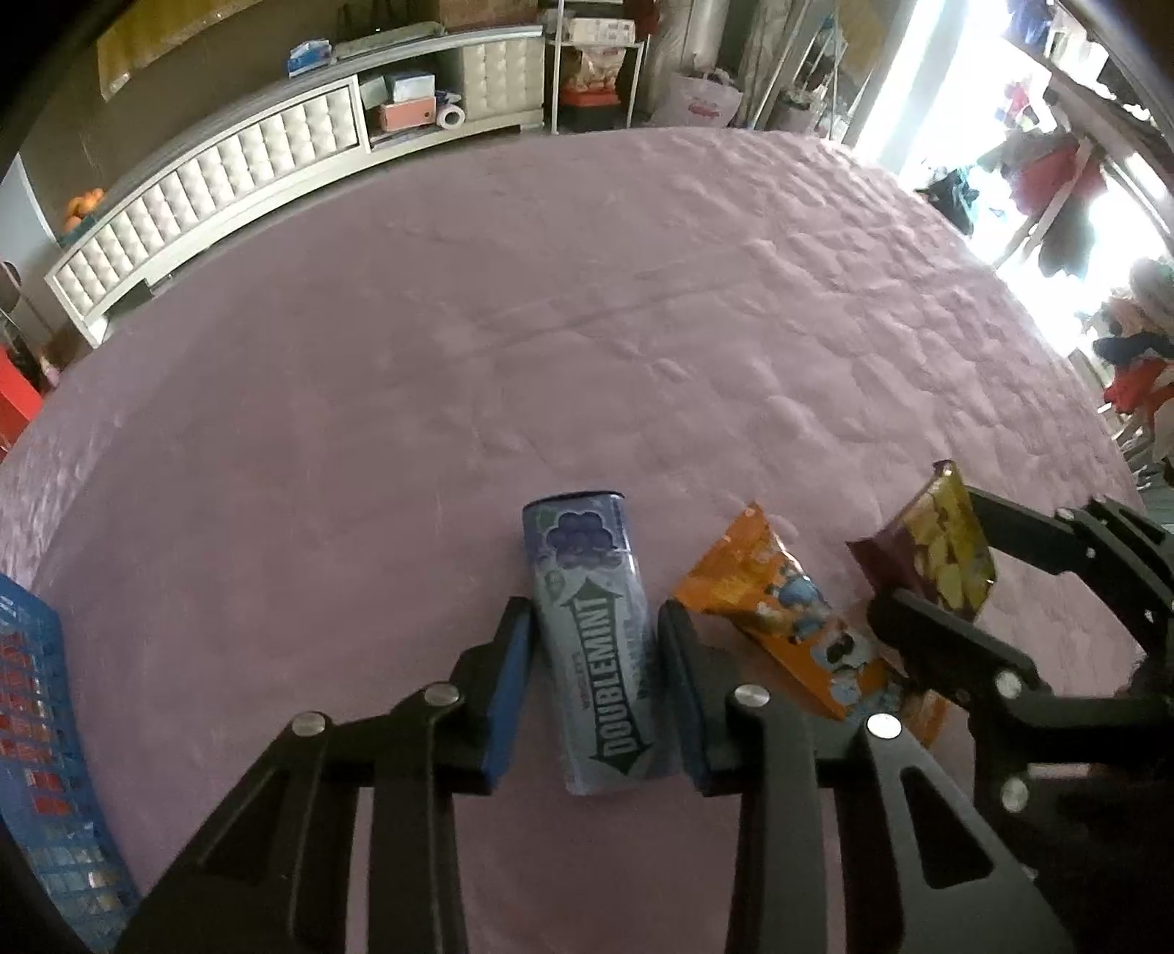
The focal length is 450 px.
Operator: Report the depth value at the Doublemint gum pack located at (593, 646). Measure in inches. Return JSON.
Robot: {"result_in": 4.1}
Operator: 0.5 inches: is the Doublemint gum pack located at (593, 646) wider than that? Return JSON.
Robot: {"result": true}
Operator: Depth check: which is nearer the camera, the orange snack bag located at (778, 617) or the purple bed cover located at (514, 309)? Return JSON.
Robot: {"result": "orange snack bag"}
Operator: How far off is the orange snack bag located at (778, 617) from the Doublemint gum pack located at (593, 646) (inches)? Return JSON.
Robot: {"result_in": 1.9}
